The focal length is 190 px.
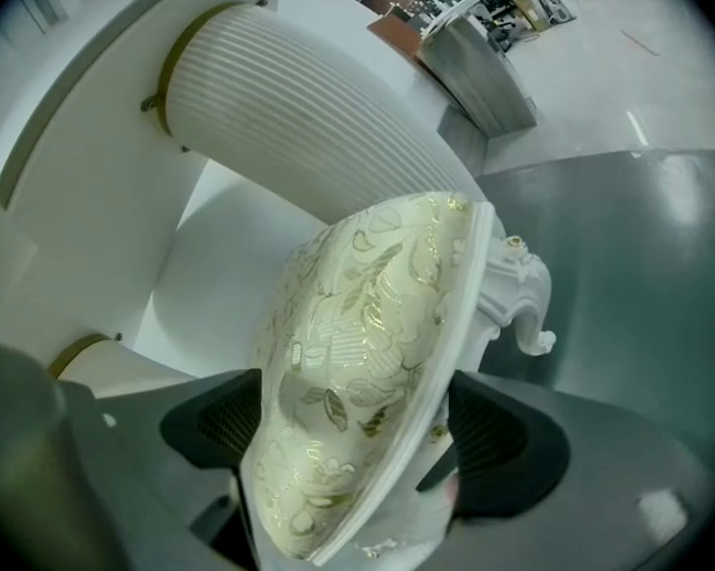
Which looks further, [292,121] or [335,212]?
[335,212]

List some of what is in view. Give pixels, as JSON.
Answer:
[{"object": "stool", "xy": [365, 334]}]

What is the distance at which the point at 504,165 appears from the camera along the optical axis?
2.632ft

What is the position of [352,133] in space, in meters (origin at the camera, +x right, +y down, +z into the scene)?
(-0.005, -0.191, 0.204)

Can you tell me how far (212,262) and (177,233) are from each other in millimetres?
140

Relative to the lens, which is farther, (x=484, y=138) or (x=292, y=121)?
(x=484, y=138)

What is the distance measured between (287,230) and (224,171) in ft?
0.877

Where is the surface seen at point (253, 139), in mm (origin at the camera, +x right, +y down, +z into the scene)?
(-132, -187, 192)

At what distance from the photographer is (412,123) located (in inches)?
9.21

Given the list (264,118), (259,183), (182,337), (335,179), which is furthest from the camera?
(182,337)

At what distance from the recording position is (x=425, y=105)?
2.552ft

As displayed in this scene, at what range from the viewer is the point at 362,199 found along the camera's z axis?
0.894ft

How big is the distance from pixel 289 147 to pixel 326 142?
0.158 ft

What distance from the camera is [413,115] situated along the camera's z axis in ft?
0.779

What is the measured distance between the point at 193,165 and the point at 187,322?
448 millimetres

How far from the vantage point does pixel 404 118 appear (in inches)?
8.88

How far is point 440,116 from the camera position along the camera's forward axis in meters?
0.839

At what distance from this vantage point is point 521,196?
42.1cm
